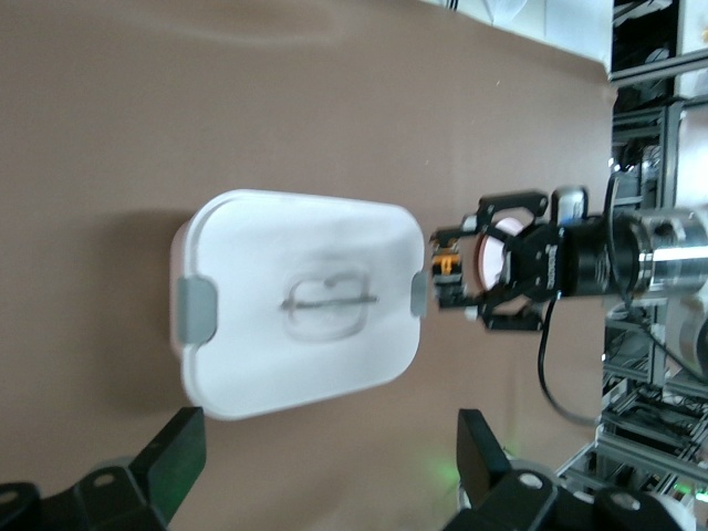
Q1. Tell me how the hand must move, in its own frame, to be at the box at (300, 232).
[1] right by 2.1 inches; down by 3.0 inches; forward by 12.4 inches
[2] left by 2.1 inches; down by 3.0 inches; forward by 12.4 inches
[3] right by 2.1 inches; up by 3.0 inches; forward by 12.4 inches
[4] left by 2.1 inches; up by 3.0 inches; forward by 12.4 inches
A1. 4

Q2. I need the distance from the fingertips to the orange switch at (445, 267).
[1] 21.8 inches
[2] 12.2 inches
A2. 2

